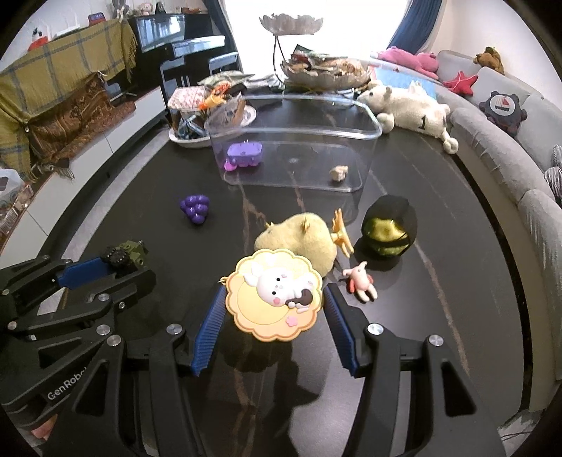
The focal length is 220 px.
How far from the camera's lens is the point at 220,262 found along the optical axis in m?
0.232

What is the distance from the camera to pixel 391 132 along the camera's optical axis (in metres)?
0.426

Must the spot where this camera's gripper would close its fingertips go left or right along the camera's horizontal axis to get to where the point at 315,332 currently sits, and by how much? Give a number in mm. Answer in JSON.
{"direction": "right", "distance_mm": 36}

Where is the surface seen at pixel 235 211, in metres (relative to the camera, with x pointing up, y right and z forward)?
(0.022, -0.051, 0.279)

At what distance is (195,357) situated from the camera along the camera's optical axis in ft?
0.213

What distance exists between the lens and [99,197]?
1.017 m

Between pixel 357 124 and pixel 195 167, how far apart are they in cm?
29.4

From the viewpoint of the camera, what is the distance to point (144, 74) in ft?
3.736

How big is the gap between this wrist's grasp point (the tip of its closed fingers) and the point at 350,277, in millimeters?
104

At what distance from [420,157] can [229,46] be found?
2.554m

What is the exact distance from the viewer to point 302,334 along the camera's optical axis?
0.178 m

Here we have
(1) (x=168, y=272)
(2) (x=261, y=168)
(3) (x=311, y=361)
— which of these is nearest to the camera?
(3) (x=311, y=361)

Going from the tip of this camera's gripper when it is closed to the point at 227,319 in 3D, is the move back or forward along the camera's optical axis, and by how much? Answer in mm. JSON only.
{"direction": "forward", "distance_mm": 61}

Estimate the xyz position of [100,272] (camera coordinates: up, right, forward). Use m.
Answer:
(-0.032, -0.130, 0.119)

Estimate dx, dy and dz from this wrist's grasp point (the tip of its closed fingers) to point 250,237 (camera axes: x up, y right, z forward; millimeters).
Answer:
(27, -30, 122)

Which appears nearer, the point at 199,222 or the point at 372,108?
the point at 199,222

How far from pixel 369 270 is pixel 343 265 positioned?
0.098 ft

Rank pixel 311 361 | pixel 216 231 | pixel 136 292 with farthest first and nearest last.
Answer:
pixel 216 231
pixel 311 361
pixel 136 292

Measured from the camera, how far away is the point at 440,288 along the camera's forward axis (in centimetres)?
18.9

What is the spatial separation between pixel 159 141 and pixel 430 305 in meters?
1.759

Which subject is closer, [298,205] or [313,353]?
[313,353]

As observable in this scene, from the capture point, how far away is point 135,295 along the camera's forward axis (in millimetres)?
104

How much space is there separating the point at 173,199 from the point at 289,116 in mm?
244

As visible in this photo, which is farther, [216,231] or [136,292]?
[216,231]

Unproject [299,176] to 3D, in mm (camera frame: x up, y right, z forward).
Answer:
(72, 34, 288)

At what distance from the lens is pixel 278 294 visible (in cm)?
11.3

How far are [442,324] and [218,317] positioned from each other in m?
0.224
